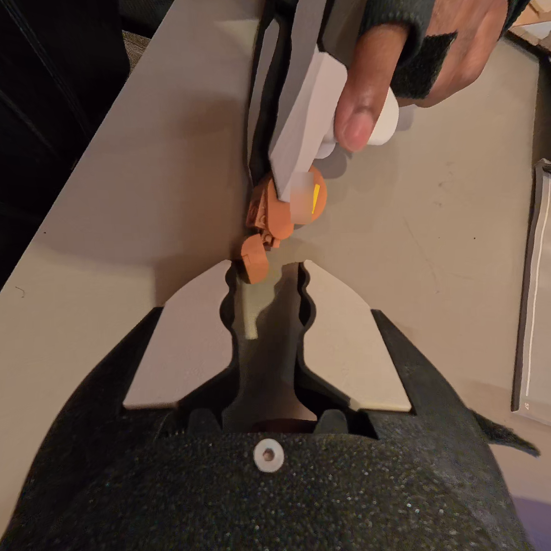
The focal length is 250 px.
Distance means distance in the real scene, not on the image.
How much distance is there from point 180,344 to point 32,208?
0.429 feet

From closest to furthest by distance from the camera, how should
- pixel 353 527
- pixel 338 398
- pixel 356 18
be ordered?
pixel 353 527 → pixel 338 398 → pixel 356 18

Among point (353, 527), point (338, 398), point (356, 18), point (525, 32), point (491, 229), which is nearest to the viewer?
point (353, 527)

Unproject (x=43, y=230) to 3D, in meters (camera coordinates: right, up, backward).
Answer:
(-0.125, 0.024, -0.131)

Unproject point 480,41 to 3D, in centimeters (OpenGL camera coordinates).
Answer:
(10.0, 11.4, -13.0)

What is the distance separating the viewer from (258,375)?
0.138 m

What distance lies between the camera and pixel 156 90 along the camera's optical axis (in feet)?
0.534

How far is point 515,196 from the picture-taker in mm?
205

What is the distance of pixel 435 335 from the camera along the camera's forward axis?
0.165 m

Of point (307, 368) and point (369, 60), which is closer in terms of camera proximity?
point (307, 368)

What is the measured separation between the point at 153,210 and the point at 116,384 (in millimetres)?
110

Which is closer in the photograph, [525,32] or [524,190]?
[524,190]

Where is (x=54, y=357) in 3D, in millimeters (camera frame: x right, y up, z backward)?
(-110, -41, -120)

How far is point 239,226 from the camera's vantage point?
15.5cm

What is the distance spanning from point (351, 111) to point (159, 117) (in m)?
0.121

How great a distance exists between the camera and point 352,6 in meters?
0.091

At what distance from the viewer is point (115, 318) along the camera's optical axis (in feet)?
0.426

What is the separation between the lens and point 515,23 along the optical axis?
24.2 cm

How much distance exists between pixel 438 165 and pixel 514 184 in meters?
0.068

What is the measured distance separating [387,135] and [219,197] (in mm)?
97

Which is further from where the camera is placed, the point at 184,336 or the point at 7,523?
the point at 7,523

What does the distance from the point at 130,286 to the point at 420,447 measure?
0.461 ft

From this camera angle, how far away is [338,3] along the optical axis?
89mm
